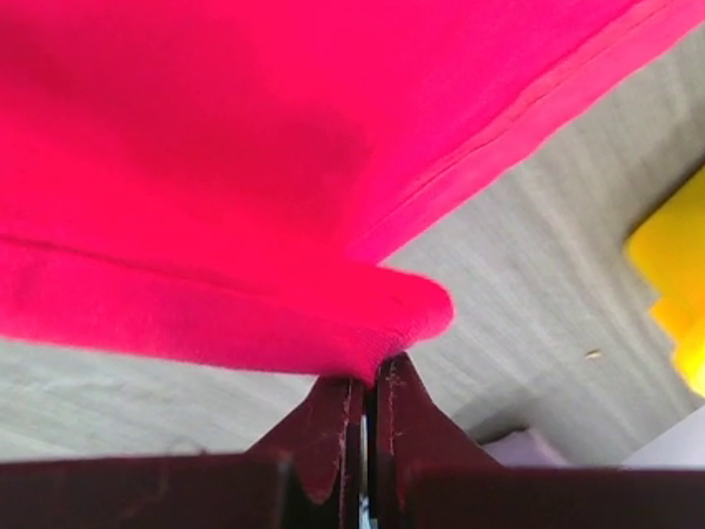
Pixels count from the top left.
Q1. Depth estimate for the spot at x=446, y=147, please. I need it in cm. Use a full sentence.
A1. The spot at x=446, y=147 is at a depth of 18.2 cm.

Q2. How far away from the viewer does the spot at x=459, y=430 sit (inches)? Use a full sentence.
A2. The depth of the spot at x=459, y=430 is 3.6 in.

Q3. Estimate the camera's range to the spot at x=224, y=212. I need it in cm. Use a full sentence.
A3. The distance from the camera to the spot at x=224, y=212 is 16.1 cm.

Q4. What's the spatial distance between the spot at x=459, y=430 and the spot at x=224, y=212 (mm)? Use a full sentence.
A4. The real-world distance between the spot at x=459, y=430 and the spot at x=224, y=212 is approximately 91 mm.

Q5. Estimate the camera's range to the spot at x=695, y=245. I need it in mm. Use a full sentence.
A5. Looking through the camera, the spot at x=695, y=245 is about 214 mm away.

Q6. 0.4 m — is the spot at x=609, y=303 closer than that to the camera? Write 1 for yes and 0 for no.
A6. 1

